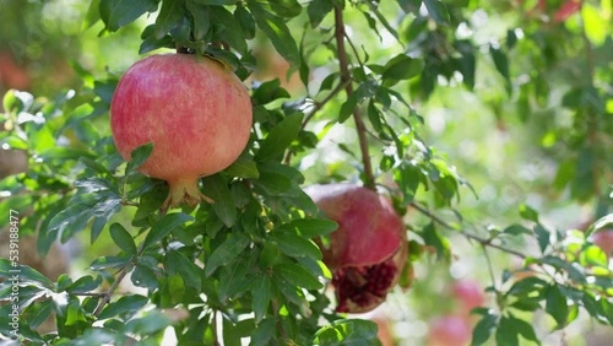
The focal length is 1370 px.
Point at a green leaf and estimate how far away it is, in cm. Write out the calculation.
Pixel: (276, 33)
Endpoints: (251, 3), (298, 64)
Size in the image = √((298 − 251)² + (64 − 3)²) = 77 px
Real size ≈ 5.1 cm
Depth = focal length × real size / size in the image = 1370 × 5.1 / 77 = 90.7 cm
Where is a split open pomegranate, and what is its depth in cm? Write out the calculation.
Pixel: (361, 244)
Endpoints: (350, 184), (373, 308)
Size in the image = √((373 − 350)² + (308 − 184)²) = 126 px
Real size ≈ 9.4 cm
Depth = focal length × real size / size in the image = 1370 × 9.4 / 126 = 102.2 cm
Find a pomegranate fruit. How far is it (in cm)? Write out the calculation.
Pixel: (182, 119)
Endpoints: (146, 58), (211, 201)
Size in the image = √((211 − 146)² + (201 − 58)²) = 157 px
Real size ≈ 9.6 cm
Depth = focal length × real size / size in the image = 1370 × 9.6 / 157 = 83.8 cm
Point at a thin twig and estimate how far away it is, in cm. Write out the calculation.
Pixel: (350, 90)
Endpoints: (335, 6), (372, 188)
Size in the image = √((372 − 335)² + (188 − 6)²) = 186 px
Real size ≈ 14.4 cm
Depth = focal length × real size / size in the image = 1370 × 14.4 / 186 = 106.1 cm
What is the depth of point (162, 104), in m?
0.827
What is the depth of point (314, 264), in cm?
88.5
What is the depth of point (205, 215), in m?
0.935
